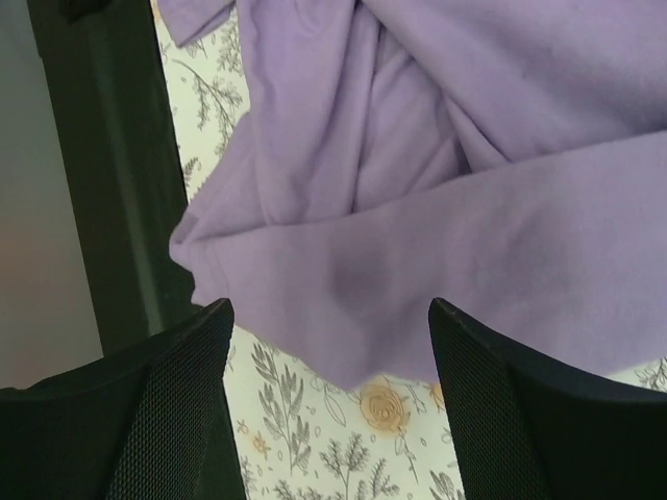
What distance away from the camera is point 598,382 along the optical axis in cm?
7.5

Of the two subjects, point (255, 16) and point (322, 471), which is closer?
point (255, 16)

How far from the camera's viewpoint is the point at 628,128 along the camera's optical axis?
16.9cm

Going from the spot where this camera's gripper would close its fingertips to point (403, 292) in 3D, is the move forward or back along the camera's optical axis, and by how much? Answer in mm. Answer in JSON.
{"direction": "forward", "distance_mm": 40}

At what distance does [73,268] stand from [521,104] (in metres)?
0.353

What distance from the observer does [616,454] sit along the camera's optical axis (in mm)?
54

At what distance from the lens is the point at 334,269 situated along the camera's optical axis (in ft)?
0.649

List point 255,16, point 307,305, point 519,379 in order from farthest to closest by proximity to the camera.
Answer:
point 255,16 → point 307,305 → point 519,379

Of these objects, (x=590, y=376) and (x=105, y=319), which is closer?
(x=590, y=376)

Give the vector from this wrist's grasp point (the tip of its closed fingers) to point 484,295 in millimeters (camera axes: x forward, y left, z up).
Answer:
(29, -67, 1)

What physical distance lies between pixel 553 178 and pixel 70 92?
35.0 centimetres

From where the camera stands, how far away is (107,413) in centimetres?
6.8

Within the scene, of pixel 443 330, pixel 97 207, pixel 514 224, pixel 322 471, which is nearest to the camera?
pixel 443 330

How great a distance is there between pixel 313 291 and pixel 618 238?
5.18 inches

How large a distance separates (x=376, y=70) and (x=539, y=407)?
0.191 meters

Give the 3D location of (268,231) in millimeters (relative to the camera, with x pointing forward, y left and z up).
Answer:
(220, 35, 12)

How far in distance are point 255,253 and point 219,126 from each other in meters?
0.094

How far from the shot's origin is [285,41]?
0.228m

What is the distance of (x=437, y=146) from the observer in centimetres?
20.3

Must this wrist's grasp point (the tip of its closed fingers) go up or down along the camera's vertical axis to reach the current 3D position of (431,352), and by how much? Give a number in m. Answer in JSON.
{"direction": "down", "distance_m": 0.028}

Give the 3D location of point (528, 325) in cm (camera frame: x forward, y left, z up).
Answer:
(17.5, -8.4, -3.0)

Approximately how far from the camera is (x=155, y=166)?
0.946ft

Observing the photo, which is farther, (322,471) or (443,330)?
(322,471)

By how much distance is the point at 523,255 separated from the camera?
6.65 inches

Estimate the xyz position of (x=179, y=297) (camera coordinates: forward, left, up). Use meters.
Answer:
(0.292, 0.110, -0.031)

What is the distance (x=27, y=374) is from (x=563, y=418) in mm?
475

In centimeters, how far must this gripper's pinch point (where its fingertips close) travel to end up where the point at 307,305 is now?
5.6
